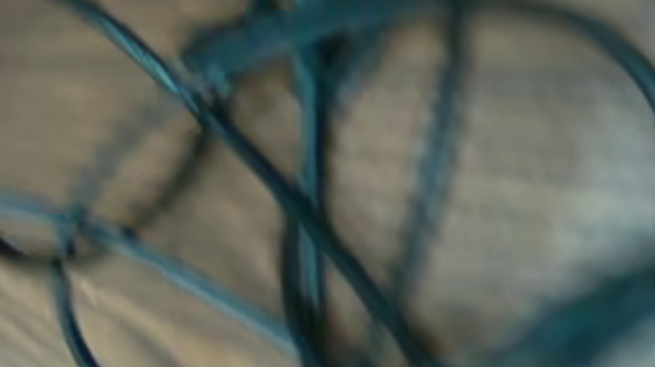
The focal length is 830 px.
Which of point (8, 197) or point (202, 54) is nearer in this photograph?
point (202, 54)

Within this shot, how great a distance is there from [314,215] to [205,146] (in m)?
0.04

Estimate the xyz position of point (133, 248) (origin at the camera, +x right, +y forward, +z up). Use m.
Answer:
(-0.054, 0.230, -0.018)

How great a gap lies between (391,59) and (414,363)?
0.228 ft

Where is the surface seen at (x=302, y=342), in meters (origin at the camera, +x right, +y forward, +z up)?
(-0.006, 0.198, -0.038)

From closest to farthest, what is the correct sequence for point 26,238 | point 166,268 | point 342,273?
1. point 342,273
2. point 166,268
3. point 26,238

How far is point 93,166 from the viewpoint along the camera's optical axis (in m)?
0.24

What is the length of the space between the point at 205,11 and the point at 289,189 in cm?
5.7

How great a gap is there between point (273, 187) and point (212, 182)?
20 mm

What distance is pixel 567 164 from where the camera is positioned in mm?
169

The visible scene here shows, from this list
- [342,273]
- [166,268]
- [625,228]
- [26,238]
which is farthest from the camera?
[26,238]

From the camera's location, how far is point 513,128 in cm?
17.6

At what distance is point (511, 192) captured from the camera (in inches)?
6.89

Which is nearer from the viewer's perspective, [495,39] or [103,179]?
[495,39]

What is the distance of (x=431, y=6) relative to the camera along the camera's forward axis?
0.621 feet

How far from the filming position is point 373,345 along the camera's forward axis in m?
0.19

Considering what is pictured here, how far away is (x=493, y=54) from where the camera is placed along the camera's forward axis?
180 mm

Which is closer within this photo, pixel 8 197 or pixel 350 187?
pixel 350 187

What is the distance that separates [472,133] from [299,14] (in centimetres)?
5.6

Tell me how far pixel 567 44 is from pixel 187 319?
0.12 m

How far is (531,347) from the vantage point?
0.17m

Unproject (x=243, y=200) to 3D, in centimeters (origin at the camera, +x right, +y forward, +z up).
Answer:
(-2.2, 21.2, -0.4)

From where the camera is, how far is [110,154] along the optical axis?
0.24 metres
